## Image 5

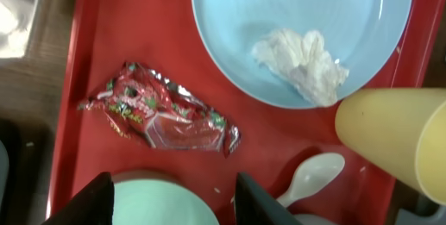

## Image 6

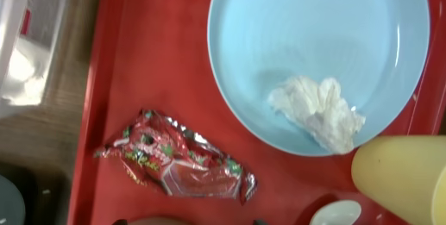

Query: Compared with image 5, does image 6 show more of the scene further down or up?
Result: up
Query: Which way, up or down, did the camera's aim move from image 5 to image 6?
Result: up
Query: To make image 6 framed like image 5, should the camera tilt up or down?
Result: down
